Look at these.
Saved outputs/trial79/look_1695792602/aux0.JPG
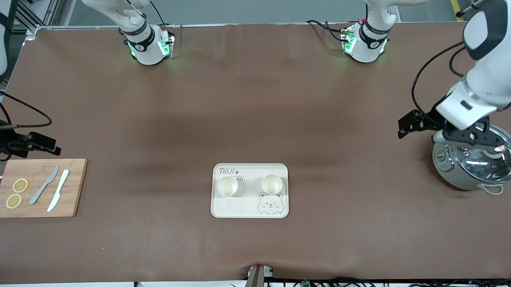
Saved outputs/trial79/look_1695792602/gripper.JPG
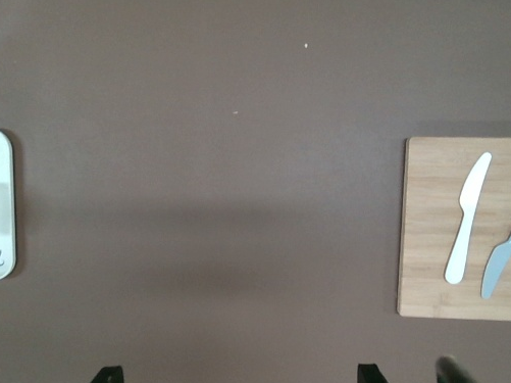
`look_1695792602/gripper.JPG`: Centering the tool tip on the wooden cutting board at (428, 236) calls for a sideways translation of twenty-three centimetres right.
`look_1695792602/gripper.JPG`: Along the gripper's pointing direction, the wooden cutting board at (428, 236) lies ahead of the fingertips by thirty-six centimetres.
